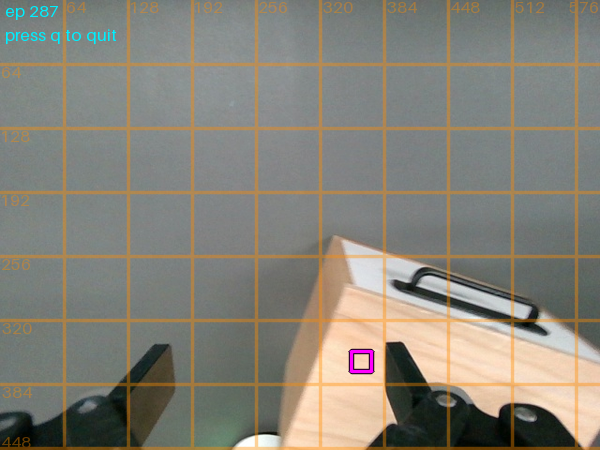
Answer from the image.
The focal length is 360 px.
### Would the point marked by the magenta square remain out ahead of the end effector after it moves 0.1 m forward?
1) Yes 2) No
1

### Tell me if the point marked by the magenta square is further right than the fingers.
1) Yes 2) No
1

